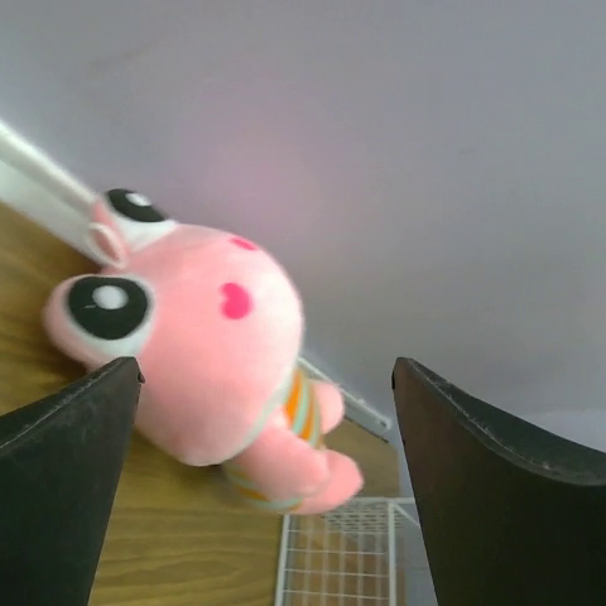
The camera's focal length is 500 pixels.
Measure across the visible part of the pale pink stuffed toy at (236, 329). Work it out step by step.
Physical span ≈ 9.0 cm
Edges: (166, 451), (276, 262)
Apparent span = sqrt((276 - 166)^2 + (451 - 262)^2) = 219 px
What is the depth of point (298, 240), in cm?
27.8
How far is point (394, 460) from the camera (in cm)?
65.8
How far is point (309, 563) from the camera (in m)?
0.365
